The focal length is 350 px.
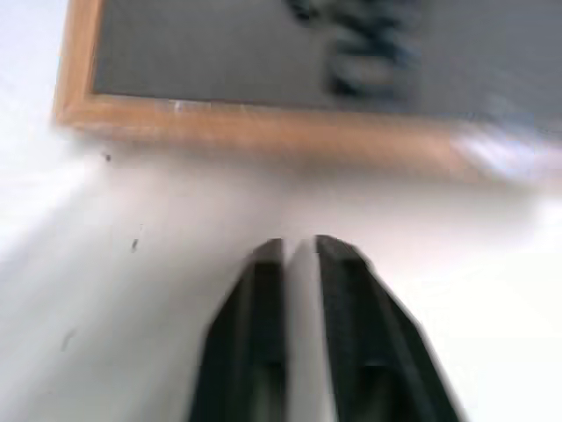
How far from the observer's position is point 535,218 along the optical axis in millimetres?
104

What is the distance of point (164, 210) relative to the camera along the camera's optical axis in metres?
0.111

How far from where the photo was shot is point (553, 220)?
4.10 inches

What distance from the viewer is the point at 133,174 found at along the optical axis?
0.113 m

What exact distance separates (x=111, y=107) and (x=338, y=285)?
83 millimetres

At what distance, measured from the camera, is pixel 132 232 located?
0.362ft

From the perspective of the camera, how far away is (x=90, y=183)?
113mm

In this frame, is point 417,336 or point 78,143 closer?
point 417,336

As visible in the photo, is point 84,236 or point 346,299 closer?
point 346,299

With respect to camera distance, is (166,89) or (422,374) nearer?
(422,374)

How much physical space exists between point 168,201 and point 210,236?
0.059ft

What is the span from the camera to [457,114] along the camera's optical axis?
0.280 ft

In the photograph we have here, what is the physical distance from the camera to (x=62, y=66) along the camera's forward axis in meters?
0.107

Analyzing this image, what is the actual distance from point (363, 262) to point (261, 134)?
0.141 feet

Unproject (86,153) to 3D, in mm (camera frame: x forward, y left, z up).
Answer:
(113, 62, 19)

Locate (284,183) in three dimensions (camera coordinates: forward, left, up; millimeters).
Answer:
(108, -3, 9)

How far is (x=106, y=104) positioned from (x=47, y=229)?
0.045 meters

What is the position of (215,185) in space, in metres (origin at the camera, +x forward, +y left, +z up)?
(0.110, 0.019, 0.008)

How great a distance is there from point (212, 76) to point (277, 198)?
0.131 feet

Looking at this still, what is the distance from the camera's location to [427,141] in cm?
8.6
